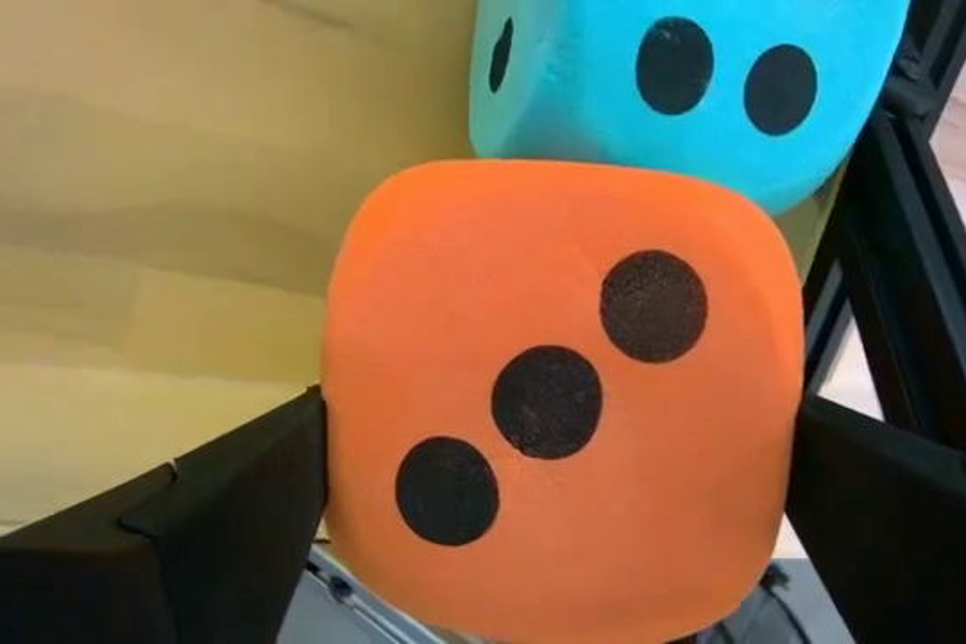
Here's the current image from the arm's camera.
(1) When passing the orange-red die at 557,385 over to the teal die at 709,83, does the object travel leftward in the photo?
Solution: no
(2) Between the claim that the teal die at 709,83 is further left than the orange-red die at 557,385 and the claim that the orange-red die at 557,385 is further left than the teal die at 709,83, which is correct, the second claim or the first claim?
Solution: the second claim
